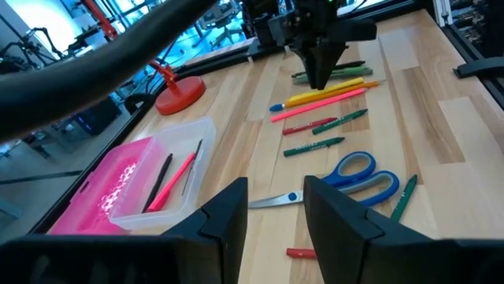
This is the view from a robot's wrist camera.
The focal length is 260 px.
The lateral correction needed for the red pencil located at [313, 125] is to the right.
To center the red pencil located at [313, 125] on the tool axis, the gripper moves 8 cm right and 5 cm down.
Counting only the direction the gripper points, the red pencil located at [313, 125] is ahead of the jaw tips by 29 cm.
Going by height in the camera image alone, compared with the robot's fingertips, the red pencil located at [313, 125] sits higher.
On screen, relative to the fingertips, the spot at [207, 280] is lower.
